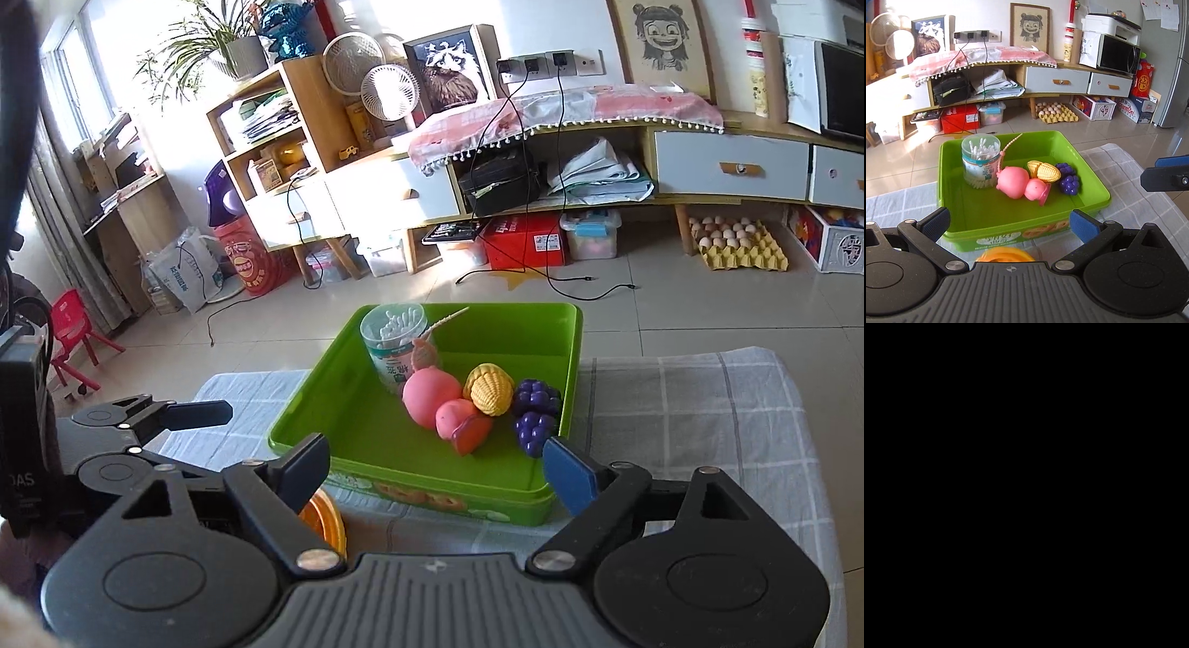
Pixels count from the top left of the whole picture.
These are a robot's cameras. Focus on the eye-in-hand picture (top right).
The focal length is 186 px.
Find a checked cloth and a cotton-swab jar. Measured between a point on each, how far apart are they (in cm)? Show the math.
Checked cloth: at (875, 206), depth ≈ 29.2 cm
Cotton-swab jar: at (981, 161), depth ≈ 29.8 cm
Gap across the image ≈ 24.0 cm
Depth gap = 29.8 − 29.2 = 0.6 cm
Total distance = √(gap across the image² + depth gap²) = √(24.0² + 0.6²) = 24.0 cm
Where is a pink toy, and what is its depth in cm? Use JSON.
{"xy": [1020, 182], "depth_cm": 30.4}
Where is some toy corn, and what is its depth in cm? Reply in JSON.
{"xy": [1043, 169], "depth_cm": 31.7}
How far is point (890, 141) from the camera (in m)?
1.019
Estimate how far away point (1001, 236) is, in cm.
23.3
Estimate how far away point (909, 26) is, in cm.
76.0
